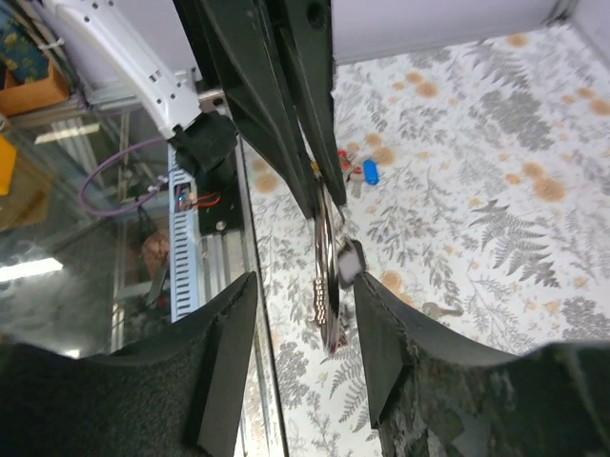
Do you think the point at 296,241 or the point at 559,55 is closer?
the point at 296,241

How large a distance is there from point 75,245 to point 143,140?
225 mm

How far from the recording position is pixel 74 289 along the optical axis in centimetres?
55.3

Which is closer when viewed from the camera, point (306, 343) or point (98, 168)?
point (306, 343)

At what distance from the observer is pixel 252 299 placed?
0.133 m

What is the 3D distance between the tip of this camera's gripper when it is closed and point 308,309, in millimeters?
379

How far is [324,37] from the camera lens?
15.3 centimetres

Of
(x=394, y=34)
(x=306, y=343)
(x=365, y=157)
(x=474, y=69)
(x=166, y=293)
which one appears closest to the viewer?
(x=306, y=343)

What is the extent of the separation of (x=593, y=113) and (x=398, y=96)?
0.339 metres

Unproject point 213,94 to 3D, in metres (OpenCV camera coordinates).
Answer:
(-0.051, -0.074, 0.199)

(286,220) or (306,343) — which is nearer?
(306,343)

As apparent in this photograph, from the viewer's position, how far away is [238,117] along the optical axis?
19.9 cm

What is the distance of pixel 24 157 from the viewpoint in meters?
0.683

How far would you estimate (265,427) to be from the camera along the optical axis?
454 millimetres

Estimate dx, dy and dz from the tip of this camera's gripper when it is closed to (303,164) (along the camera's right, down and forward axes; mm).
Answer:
(-1, -48, 14)

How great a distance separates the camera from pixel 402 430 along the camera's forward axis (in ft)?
0.248

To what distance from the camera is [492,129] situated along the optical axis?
0.647 metres

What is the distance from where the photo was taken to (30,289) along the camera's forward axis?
0.557 m

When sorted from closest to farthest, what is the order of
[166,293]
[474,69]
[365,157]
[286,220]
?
[166,293], [286,220], [365,157], [474,69]

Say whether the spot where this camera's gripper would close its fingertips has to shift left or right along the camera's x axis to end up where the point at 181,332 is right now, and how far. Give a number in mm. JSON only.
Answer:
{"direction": "left", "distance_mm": 28}

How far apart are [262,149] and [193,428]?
0.149 meters

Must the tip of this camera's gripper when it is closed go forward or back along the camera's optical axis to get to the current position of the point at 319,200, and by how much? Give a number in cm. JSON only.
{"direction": "forward", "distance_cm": 1.9}

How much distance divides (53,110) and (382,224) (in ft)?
2.237

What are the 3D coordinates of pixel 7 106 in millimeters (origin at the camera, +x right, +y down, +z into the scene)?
(-579, -244, 709)

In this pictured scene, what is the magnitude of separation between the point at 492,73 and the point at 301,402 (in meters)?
0.678

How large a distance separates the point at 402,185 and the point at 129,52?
1.389 feet

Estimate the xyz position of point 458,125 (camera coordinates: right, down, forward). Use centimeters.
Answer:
(26.6, -19.0, 65.6)
